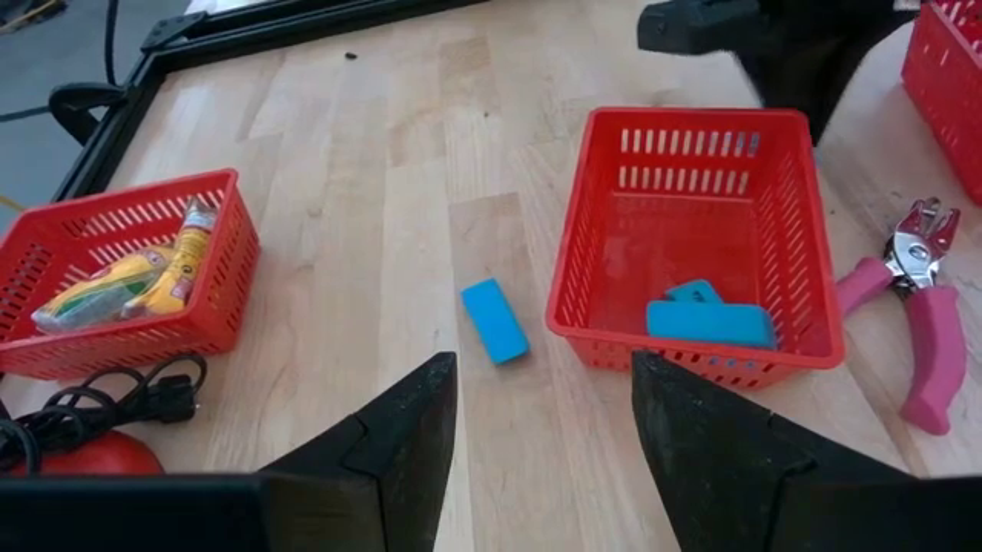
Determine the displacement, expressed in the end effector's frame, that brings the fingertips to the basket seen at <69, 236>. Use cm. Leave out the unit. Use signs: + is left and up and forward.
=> [30.0, -2.9, 22.6]
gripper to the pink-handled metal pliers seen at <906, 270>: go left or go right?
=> right
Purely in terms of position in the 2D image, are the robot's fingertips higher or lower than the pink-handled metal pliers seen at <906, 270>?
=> lower
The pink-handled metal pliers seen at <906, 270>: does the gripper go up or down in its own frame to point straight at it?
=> down
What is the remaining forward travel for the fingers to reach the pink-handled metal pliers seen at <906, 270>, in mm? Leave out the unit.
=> 137
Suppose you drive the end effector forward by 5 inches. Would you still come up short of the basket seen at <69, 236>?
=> yes
